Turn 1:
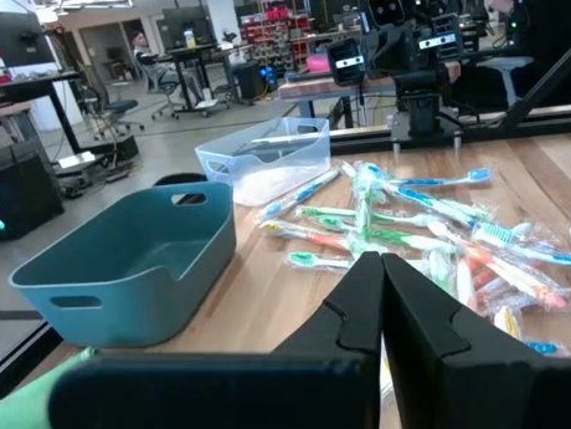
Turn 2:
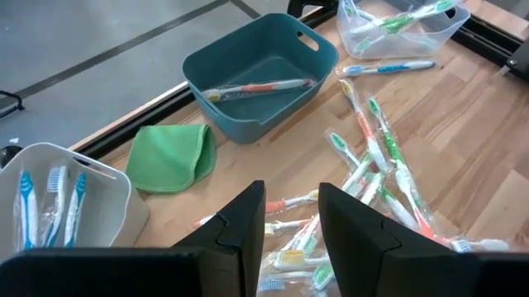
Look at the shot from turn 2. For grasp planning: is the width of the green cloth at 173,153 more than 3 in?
Yes.
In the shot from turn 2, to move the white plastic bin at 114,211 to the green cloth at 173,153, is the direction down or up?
up
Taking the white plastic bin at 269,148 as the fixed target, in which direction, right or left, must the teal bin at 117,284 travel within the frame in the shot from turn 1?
right
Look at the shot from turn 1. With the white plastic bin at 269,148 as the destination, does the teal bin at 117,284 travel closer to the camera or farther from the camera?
farther
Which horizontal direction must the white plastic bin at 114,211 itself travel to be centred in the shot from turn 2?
right
